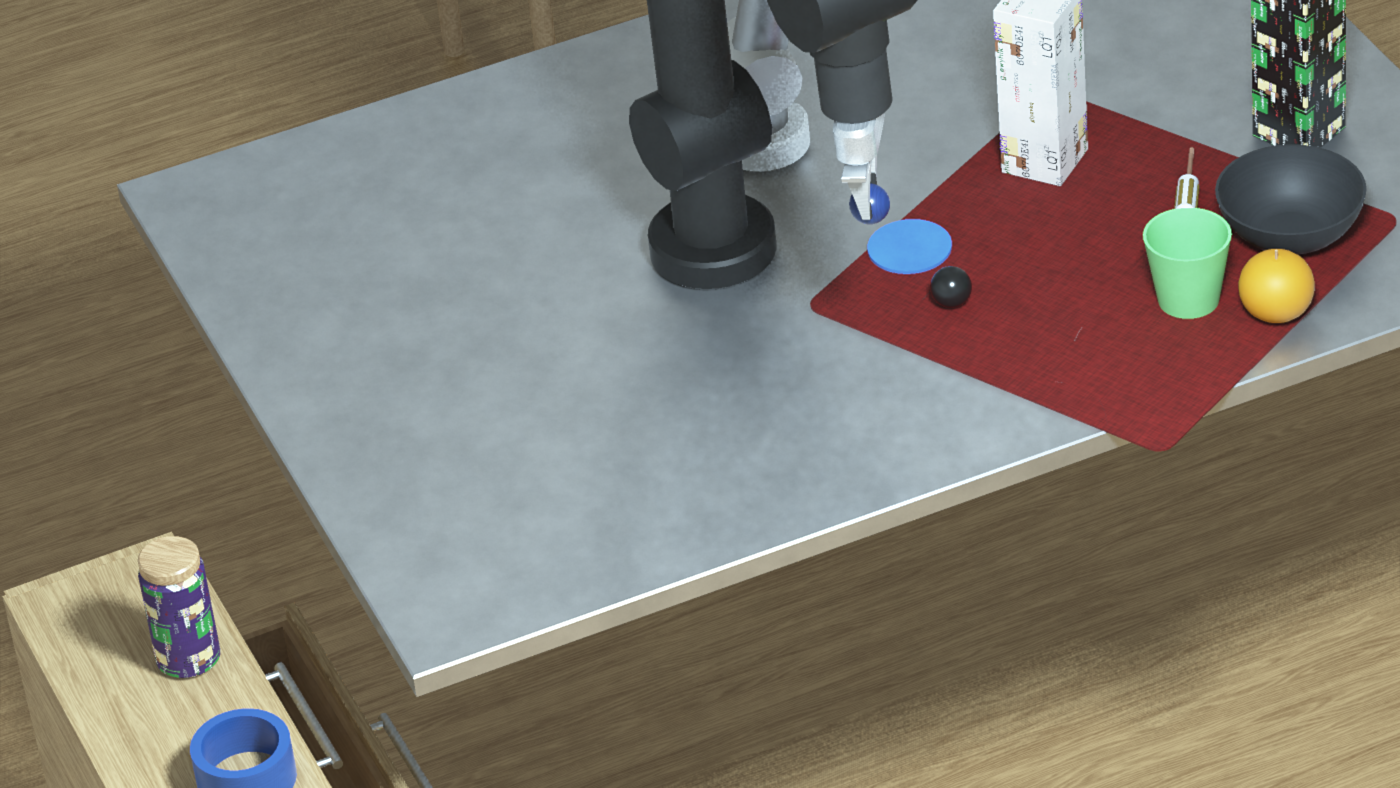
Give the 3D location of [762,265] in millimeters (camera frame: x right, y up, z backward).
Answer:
(65, 133, -4995)

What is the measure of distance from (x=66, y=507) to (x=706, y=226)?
1280 mm

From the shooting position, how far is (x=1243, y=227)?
16.089 feet

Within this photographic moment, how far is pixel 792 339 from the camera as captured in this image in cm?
491.4

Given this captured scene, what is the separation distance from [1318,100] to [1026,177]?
12.44 inches

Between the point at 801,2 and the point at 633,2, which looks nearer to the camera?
the point at 801,2

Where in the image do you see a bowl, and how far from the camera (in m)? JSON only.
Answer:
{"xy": [1291, 197], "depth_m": 5.007}

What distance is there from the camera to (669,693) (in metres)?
5.577

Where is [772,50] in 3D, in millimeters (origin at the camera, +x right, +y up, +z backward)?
(76, 361, -5065)

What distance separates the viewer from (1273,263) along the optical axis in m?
4.828

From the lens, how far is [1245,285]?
483.7 centimetres

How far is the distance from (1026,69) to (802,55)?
38.1cm

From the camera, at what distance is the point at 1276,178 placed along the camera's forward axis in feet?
16.431

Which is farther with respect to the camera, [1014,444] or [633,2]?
[633,2]

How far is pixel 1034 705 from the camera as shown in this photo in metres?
5.510

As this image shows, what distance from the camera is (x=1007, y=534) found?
18.843ft

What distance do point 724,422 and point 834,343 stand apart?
161mm

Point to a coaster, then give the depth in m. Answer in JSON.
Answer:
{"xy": [909, 246], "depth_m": 5.007}

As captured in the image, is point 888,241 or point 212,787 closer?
point 212,787
